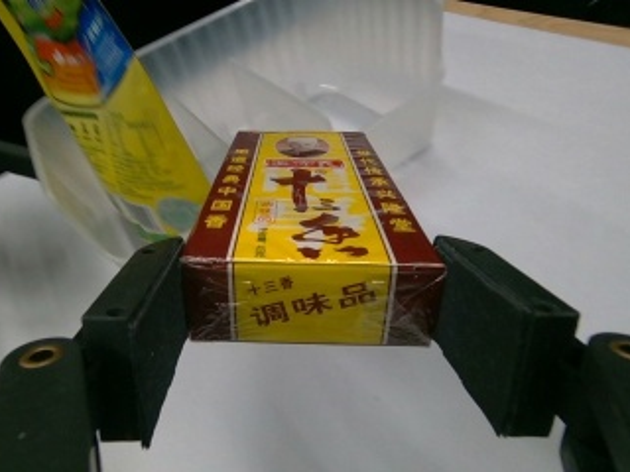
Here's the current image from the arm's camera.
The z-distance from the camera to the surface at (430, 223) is 253 millimetres.
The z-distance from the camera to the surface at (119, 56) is 168 millimetres.
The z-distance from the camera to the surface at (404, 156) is 281 millimetres.
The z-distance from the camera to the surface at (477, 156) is 285 millimetres.
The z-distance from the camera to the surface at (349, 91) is 357 millimetres.
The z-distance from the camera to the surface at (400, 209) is 121 millimetres.
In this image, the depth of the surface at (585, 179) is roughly 255 millimetres.
